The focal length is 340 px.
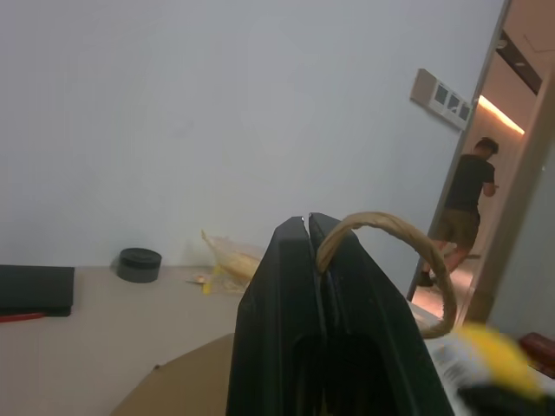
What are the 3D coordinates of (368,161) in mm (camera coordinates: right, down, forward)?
(227, -118, 868)

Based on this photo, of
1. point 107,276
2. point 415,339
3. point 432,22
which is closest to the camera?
point 415,339

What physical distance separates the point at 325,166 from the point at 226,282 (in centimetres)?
37.1

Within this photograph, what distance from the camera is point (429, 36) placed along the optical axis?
2.818ft

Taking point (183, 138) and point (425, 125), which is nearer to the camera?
point (183, 138)

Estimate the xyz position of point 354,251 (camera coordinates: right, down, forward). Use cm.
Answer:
(1.5, 0.9, 6.8)

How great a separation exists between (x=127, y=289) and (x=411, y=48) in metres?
0.826

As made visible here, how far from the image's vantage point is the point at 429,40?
862 mm

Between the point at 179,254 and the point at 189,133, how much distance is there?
217 millimetres

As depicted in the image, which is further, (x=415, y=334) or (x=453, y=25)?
(x=453, y=25)

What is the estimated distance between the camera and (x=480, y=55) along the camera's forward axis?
3.318ft

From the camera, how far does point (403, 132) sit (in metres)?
0.914

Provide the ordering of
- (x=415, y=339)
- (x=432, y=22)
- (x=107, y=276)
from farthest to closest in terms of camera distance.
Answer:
(x=432, y=22) → (x=107, y=276) → (x=415, y=339)

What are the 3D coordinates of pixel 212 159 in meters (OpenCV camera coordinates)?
(-0.120, -0.088, 0.614)

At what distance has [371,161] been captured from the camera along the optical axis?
874 mm

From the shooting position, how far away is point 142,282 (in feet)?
1.714

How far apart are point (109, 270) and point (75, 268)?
0.048 metres

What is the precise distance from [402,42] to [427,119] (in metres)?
0.234

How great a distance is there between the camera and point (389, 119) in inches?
34.24

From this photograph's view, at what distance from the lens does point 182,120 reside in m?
0.562

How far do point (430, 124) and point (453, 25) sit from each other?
0.850 ft

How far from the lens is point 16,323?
36.3cm
